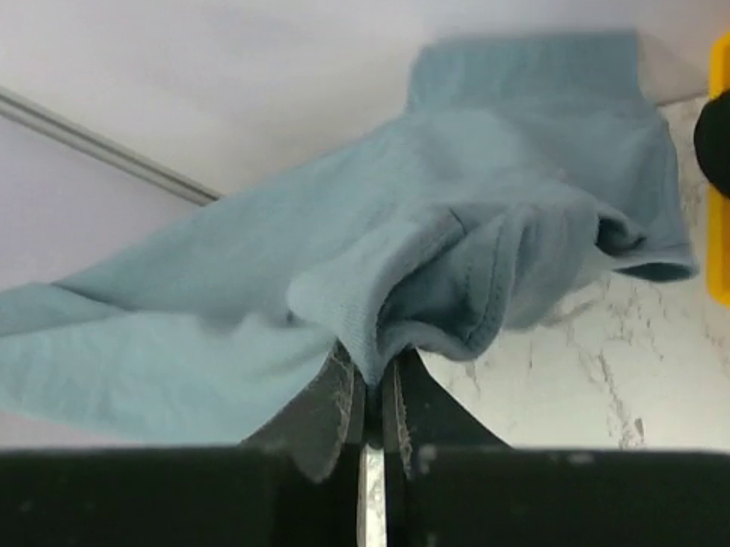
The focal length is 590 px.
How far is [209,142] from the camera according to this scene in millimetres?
869

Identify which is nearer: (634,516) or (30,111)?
(634,516)

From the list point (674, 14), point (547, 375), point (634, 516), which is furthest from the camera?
point (547, 375)

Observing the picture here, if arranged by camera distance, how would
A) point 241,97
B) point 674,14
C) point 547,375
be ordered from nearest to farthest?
point 674,14 < point 547,375 < point 241,97

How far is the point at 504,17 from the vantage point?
1.720ft

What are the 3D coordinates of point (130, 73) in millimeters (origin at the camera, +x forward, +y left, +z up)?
(728, 289, 248)

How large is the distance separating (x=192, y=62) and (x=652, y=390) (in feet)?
1.95

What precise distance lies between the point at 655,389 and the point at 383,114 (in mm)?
428

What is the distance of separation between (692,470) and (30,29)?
812 millimetres

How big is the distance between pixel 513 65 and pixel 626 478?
58.0 centimetres

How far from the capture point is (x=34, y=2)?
0.63 meters

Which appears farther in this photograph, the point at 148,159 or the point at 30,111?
the point at 148,159

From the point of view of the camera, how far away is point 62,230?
894mm

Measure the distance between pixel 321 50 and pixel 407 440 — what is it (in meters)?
0.60

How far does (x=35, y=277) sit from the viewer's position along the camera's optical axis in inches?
34.00

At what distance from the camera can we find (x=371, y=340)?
4.92 inches

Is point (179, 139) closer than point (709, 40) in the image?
No

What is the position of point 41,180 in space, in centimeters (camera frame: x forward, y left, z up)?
(87.6, 47.6, 13.7)

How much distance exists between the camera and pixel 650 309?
0.53 metres

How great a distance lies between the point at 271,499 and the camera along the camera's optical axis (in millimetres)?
35

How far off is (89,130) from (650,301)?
0.81 meters

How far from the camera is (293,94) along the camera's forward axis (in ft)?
2.33

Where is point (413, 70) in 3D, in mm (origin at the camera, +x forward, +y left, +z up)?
(618, -51, 216)
